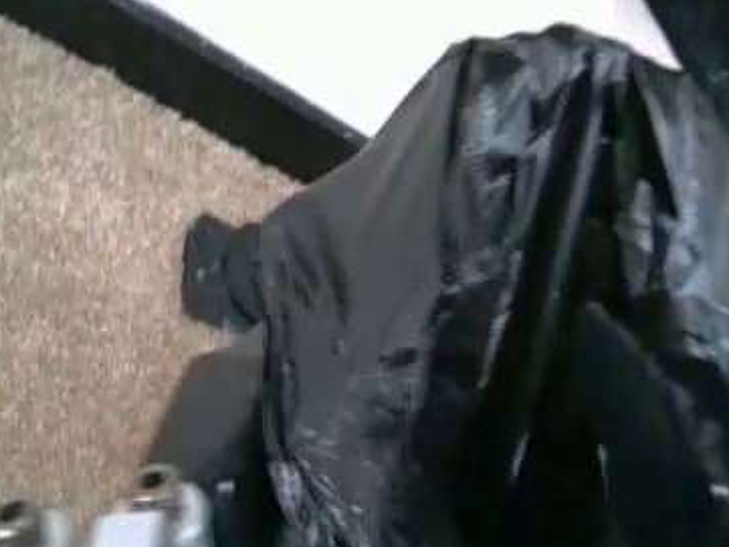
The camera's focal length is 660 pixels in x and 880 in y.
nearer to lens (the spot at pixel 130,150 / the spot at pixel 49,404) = The spot at pixel 49,404
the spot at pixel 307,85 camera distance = 442 millimeters
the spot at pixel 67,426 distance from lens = 339 millimeters
